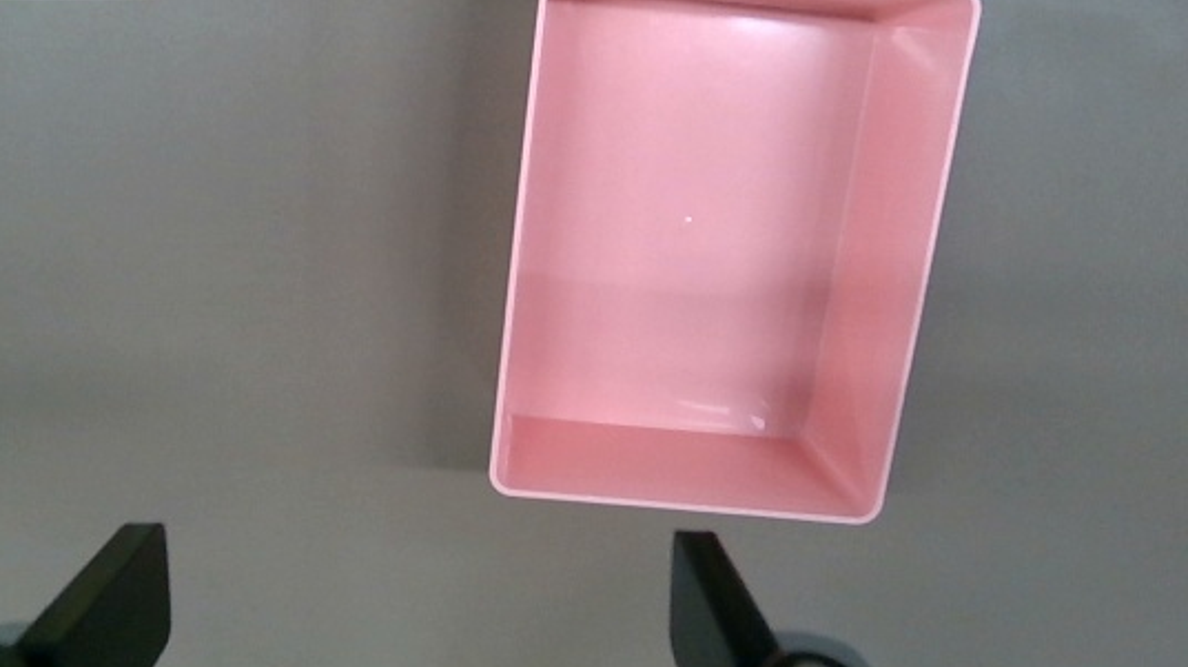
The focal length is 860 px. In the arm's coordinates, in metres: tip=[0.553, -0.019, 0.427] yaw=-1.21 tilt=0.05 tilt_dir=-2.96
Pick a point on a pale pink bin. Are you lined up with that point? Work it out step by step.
Pale pink bin: pixel (900, 253)
Going straight down, the gripper lands at: (467, 220)
Offset right in the image ≈ 0.261 m
Offset up in the image ≈ -0.013 m
Image right, in the arm's axes = (cos(yaw), sin(yaw)) = (cos(-1.21), sin(-1.21)) = (0.353, -0.936)
Image up, in the arm's axes = (-sin(yaw), cos(yaw)) = (0.936, 0.353)
Move = offset right × image right + offset up × image up = 0.261 × (0.353, -0.936) + (-0.013) × (0.936, 0.353) = (0.080, -0.249) m
Goal = tip + move = (0.553, -0.019) + (0.080, -0.249) = (0.633, -0.268) m
Distance to move = √(0.080² + (-0.249)²) = 0.262 m
Lined up (within 0.02 m)? 0.262 ≥ 0.02, so no
